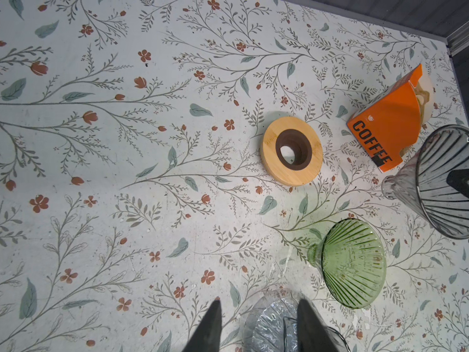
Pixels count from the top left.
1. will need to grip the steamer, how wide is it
not visible
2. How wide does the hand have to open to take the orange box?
approximately 0.082 m
